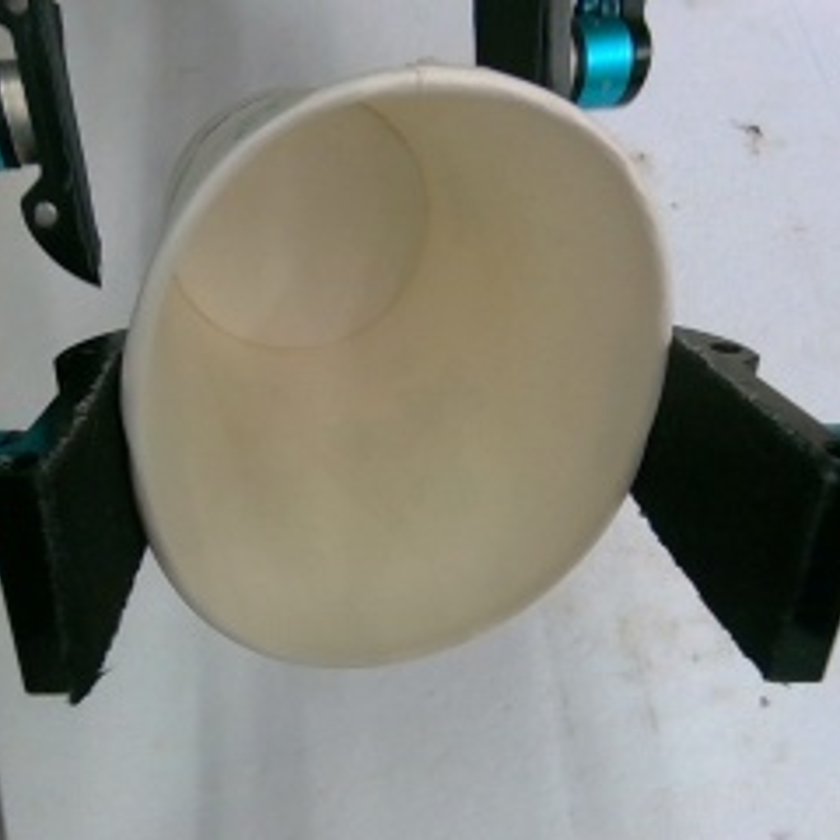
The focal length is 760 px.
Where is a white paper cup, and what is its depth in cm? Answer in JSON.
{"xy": [393, 358], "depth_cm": 13.8}
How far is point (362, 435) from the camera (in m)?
0.127
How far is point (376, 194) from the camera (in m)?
0.129
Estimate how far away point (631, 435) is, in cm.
10.2
